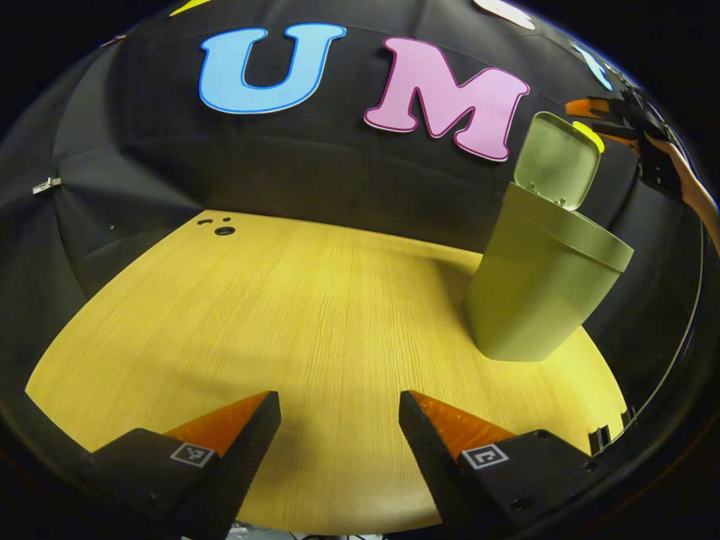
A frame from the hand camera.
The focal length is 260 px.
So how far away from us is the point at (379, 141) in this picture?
511 millimetres
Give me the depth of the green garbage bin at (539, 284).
284 millimetres
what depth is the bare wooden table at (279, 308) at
388 millimetres
